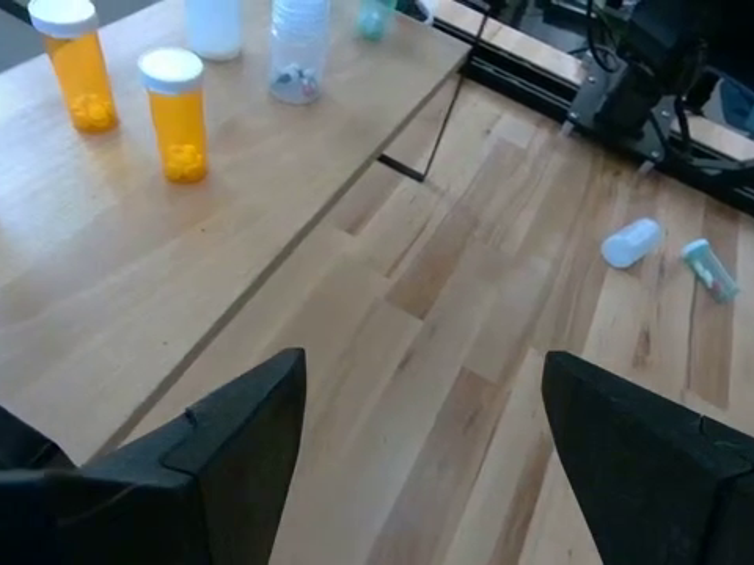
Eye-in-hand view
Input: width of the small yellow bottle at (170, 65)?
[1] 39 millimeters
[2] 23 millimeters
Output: [2] 23 millimeters
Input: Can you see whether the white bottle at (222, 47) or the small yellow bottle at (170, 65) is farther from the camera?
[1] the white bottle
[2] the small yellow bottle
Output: [1] the white bottle
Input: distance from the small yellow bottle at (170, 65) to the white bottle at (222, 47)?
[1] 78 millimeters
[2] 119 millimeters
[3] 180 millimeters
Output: [2] 119 millimeters
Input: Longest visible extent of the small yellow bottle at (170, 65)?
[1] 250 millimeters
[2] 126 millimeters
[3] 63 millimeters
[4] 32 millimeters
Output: [3] 63 millimeters
